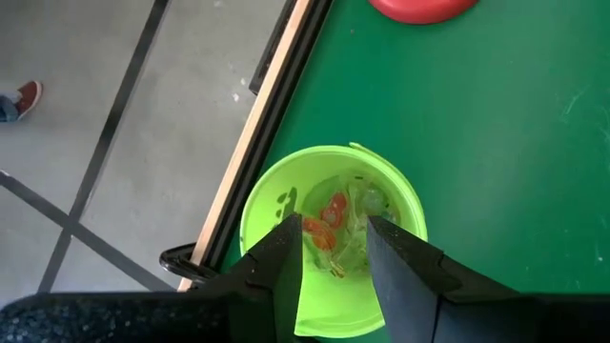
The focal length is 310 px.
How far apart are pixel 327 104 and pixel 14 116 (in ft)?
6.58

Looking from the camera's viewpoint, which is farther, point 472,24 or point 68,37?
point 68,37

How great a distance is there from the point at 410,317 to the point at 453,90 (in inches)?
12.31

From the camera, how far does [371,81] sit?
13.74 inches

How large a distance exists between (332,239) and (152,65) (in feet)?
4.71

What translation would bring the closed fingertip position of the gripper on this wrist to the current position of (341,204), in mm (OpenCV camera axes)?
(27, 13, 228)

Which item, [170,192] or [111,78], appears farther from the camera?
[111,78]

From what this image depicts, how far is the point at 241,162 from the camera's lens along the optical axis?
1.212 ft

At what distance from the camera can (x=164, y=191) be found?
1377 millimetres

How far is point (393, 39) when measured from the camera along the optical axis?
34.4cm

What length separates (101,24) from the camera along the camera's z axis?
1498 millimetres

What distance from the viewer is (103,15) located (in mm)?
1496

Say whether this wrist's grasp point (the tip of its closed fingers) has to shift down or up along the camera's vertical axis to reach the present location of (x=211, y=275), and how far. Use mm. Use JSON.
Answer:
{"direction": "down", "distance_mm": 101}

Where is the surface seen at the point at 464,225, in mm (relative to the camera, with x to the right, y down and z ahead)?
(164, 53, 322)

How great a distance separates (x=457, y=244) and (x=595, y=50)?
0.753ft

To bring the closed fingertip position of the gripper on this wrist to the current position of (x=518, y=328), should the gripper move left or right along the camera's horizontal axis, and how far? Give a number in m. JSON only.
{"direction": "right", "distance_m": 0.018}

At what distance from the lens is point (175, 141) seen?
1370mm

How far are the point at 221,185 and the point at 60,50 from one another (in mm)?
1764

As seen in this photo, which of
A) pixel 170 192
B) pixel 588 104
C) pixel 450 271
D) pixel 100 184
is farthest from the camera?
pixel 100 184

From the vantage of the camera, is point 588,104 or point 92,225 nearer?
point 588,104

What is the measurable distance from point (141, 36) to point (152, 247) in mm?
980

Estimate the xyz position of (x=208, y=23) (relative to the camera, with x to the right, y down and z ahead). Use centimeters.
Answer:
(-43.8, -66.5, 134.8)

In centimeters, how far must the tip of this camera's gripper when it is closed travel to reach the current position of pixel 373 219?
1.4

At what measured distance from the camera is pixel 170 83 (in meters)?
1.39

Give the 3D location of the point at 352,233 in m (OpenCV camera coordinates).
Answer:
(0.046, 0.062, 0.323)

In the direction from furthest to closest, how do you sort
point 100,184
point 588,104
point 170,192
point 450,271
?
point 100,184
point 170,192
point 588,104
point 450,271

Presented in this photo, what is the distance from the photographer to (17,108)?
5.283 ft
